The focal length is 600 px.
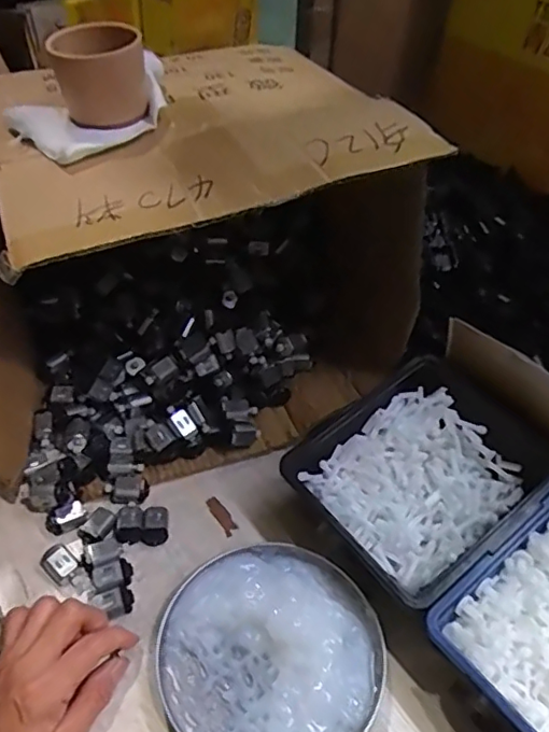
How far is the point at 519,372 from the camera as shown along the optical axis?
1.480ft

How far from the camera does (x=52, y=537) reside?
0.453 metres

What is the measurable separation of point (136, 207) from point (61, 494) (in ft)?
0.743

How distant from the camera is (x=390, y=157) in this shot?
390 millimetres

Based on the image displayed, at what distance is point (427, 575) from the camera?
41.1cm

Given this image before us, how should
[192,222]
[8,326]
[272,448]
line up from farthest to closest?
[272,448], [8,326], [192,222]

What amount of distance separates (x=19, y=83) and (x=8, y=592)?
0.397 m

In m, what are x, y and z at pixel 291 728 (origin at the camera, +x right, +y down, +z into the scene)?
(0.010, 0.217, 0.360)

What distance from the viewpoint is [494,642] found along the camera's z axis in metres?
0.365

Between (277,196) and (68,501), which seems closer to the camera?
(277,196)

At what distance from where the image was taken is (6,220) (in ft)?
1.162

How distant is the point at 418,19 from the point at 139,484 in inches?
22.10

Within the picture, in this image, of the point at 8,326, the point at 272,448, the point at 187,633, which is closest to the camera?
the point at 187,633

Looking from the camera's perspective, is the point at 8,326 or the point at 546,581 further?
the point at 8,326

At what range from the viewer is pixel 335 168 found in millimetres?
382

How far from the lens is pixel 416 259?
54.6cm

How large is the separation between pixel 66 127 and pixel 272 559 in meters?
0.341

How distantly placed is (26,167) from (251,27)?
178.8cm

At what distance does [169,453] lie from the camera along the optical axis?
499 mm

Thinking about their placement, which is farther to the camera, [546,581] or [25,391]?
[25,391]

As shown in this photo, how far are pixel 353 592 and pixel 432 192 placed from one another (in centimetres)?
38.1

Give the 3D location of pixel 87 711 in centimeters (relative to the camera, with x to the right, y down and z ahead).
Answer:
(-11.2, 20.7, 35.8)

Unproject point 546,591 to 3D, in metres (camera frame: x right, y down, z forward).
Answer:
(0.170, 0.141, 0.378)
